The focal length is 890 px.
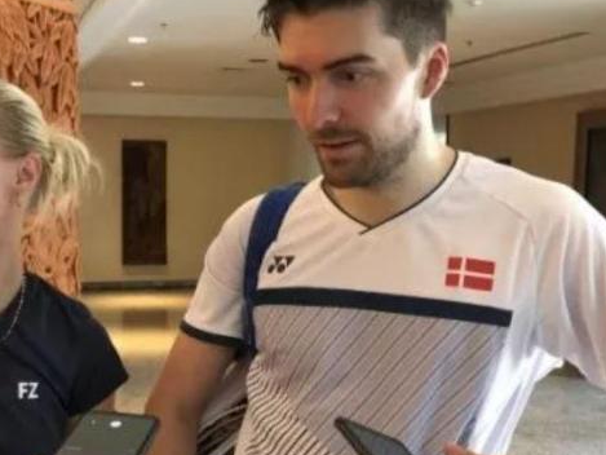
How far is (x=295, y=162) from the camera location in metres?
14.2

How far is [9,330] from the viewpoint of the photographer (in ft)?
4.78

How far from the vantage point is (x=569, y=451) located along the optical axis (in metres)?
5.23

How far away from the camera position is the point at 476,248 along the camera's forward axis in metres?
1.29

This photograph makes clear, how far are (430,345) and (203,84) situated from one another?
455 inches

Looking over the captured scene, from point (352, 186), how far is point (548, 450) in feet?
14.4

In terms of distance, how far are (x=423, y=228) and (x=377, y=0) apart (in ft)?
1.10

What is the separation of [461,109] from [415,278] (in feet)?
37.4

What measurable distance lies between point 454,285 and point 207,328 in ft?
1.40

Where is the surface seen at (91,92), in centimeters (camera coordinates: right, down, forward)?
(-309, -197, 1284)

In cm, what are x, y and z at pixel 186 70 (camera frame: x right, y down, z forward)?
(-144, -194, 1095)

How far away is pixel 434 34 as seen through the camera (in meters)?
1.32

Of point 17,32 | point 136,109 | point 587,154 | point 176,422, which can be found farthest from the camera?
point 136,109

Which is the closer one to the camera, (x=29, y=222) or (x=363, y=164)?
(x=363, y=164)

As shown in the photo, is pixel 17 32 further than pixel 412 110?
Yes

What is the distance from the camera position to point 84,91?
1277cm

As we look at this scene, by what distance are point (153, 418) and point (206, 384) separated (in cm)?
31

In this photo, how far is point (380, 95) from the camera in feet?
4.13

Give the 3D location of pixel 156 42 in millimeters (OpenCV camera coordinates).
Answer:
(-1444, -1834, 8738)

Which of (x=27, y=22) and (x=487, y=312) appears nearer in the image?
(x=487, y=312)

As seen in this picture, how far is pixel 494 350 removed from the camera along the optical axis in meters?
1.26

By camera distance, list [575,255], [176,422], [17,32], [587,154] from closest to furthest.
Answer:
[575,255] → [176,422] → [17,32] → [587,154]

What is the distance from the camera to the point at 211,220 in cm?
1432
